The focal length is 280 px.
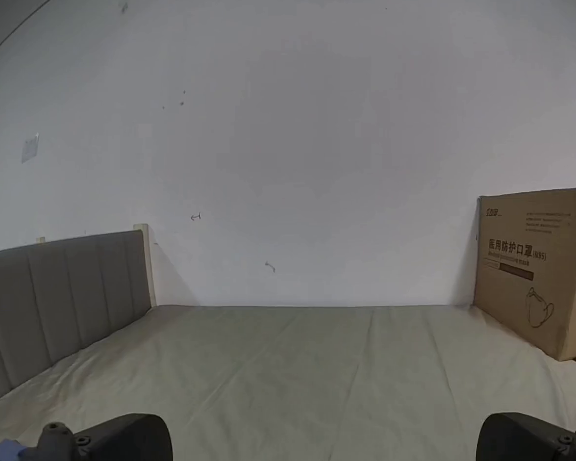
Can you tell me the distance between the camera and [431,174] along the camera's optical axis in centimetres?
107.0

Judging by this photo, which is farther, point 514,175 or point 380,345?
point 514,175

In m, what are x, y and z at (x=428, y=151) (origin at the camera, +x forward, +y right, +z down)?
(1.065, 0.583, -0.357)

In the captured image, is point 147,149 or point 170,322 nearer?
point 170,322

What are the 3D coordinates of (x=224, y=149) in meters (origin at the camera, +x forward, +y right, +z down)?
(1.186, -0.281, -0.357)

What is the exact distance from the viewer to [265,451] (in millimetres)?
342

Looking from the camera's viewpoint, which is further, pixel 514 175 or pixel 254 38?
pixel 254 38

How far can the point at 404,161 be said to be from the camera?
1083 mm

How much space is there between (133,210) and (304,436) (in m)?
1.27

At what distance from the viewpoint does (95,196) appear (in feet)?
4.23

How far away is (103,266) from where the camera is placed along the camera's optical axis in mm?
899

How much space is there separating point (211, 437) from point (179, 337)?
50.5cm

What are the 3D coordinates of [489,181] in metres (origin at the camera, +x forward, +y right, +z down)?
(1.024, 0.888, -0.259)

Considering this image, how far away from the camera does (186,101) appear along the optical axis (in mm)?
1204

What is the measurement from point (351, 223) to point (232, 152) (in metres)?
0.59

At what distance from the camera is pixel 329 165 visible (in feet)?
3.70

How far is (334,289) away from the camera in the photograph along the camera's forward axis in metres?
1.14

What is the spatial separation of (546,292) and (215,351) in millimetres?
1018

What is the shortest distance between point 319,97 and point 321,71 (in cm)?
13.2

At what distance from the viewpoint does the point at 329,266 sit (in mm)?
1143

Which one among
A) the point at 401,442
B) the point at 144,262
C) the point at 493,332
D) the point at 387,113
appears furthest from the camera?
the point at 144,262

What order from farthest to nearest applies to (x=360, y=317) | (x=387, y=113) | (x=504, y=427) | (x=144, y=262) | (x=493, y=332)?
(x=144, y=262) → (x=387, y=113) → (x=360, y=317) → (x=493, y=332) → (x=504, y=427)

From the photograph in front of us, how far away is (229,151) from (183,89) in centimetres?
42.8
